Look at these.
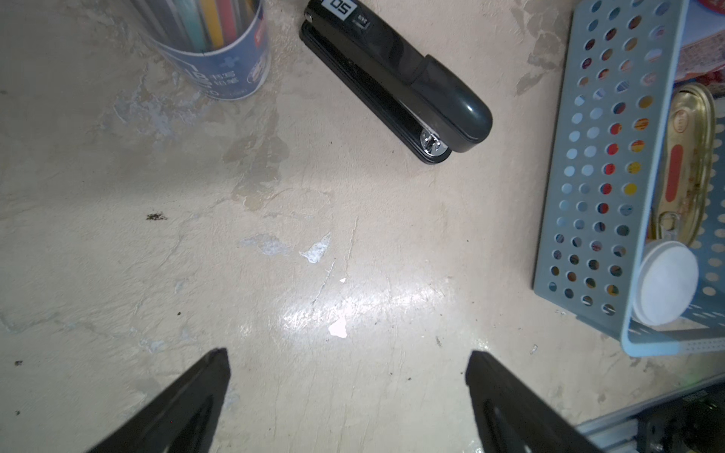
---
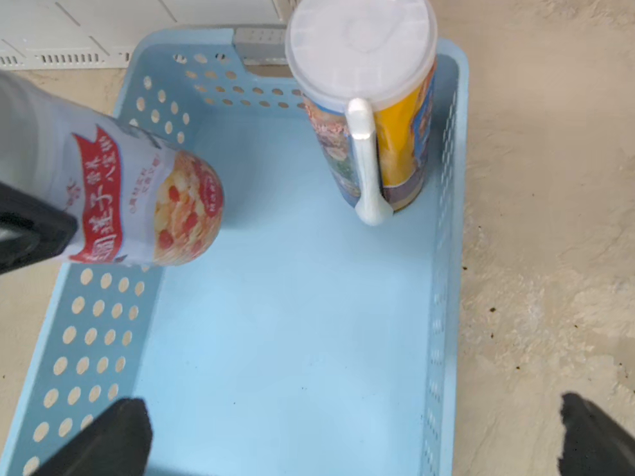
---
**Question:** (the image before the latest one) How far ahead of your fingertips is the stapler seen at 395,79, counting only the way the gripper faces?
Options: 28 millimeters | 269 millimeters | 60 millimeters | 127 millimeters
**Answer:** 127 millimeters

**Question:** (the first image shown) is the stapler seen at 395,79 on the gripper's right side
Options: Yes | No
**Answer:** Yes

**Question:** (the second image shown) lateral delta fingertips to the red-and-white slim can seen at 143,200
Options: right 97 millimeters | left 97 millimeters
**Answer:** left 97 millimeters

